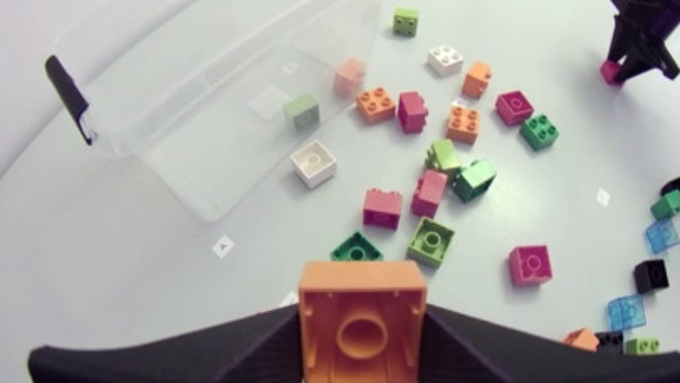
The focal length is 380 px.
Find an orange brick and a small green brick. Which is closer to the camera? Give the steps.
Orange brick: at (360, 296), depth ~ 9.8 cm
Small green brick: at (474, 178), depth ~ 33.0 cm
Compare the depths: 9.8 < 33.0
Closer to the camera: orange brick
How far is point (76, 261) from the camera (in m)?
0.322
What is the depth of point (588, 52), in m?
0.471
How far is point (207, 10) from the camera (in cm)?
33.6
